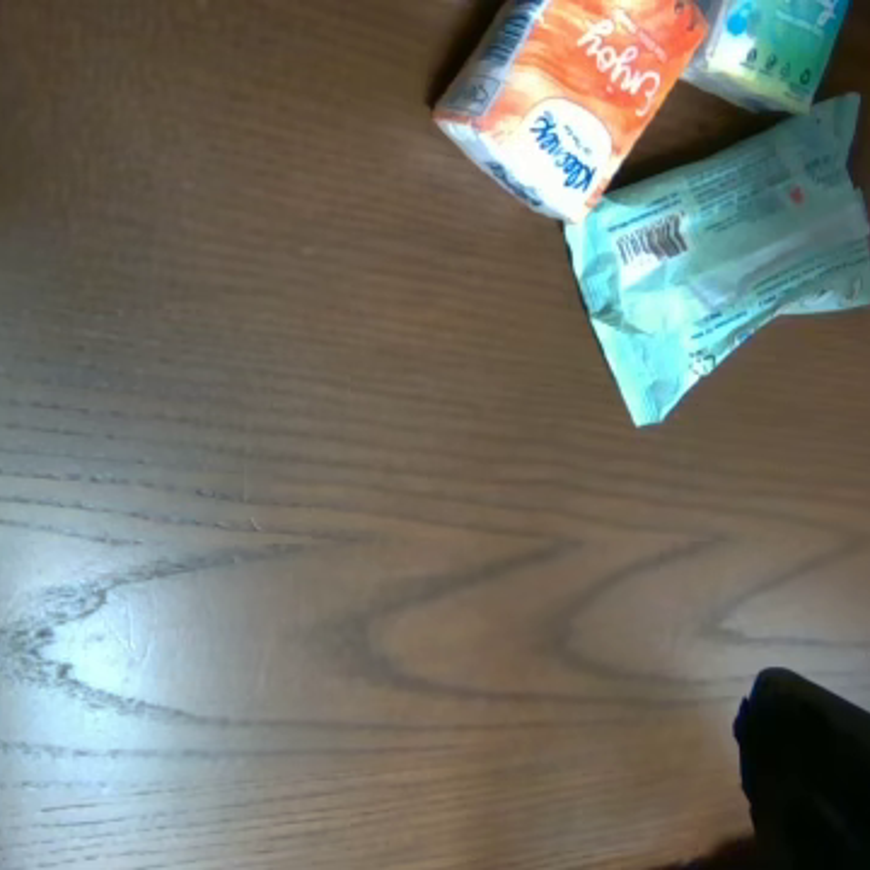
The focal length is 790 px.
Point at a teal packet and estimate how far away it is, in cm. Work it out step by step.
Pixel: (723, 245)
Endpoints: (594, 323), (863, 210)
Apparent span = √((863 - 594)² + (323 - 210)²) = 292 px
Physical span ≈ 10.3 cm
Depth = focal length × physical span / apparent span = 790 × 10.3 / 292 = 27.9 cm
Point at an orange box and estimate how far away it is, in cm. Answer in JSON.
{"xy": [561, 85], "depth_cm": 21.8}
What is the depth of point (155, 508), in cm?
24.6
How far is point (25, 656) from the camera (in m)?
0.246
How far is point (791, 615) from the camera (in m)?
0.398
